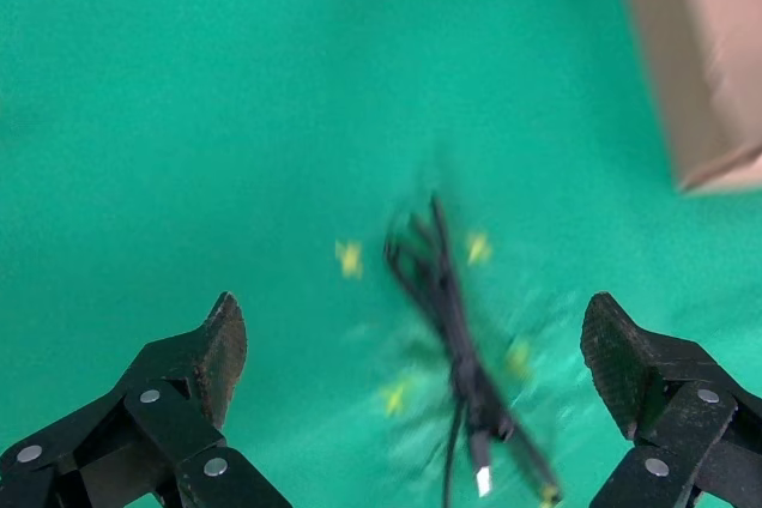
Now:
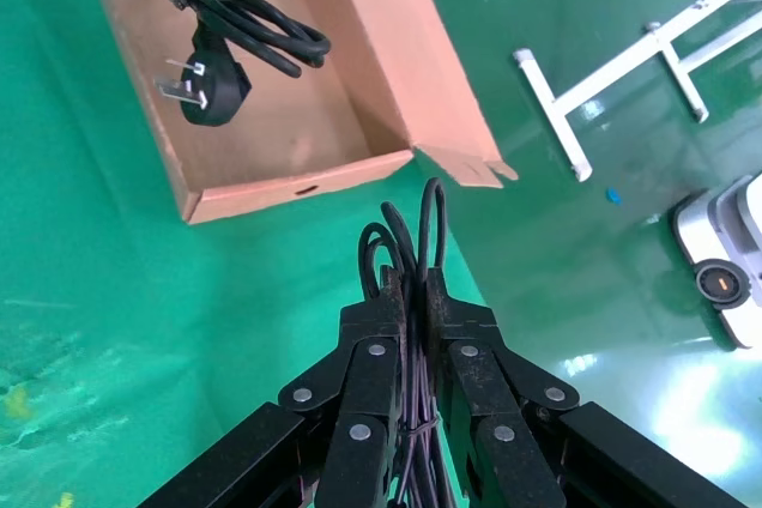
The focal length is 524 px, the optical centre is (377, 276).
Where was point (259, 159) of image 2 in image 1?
[756, 120]
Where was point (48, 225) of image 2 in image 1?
[548, 167]
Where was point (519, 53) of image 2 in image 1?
out of view
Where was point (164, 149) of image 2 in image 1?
[679, 93]
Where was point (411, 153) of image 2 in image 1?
out of view
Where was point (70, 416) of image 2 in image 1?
[563, 388]
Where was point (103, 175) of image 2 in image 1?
[598, 118]
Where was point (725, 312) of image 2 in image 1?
out of view
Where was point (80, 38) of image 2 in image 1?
out of view
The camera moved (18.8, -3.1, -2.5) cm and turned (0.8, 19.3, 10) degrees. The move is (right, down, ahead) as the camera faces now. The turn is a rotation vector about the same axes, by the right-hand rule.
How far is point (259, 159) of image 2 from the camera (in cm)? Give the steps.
Match in image 1: (756, 120)
Lens distortion: small
With the camera's turn undone = (756, 120) rotated by (-0.8, -19.3, -10) degrees = (507, 110)
Disparity in x = 507 - 259 = 248 px
Pixels from centre = 507 - 377 = 130 px
Depth = (focal length × move right - pixels from centre × move ahead) / disparity = (524 × 18.8 - 130 × (-2.5)) / 248 = (9851.2 - (-325)) / 248 = 10176.2 / 248 = 41.0 cm
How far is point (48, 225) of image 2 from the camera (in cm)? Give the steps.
Match in image 1: (548, 167)
Lens distortion: small
With the camera's turn undone = (548, 167) rotated by (-0.8, -19.3, -10) degrees = (347, 168)
Disparity in x = 347 - 48 = 299 px
Pixels from centre = 347 - 377 = -30 px
Depth = (focal length × move right - pixels from centre × move ahead) / disparity = (524 × 18.8 - (-30) × (-2.5)) / 299 = (9851.2 - 75) / 299 = 9776.2 / 299 = 32.7 cm
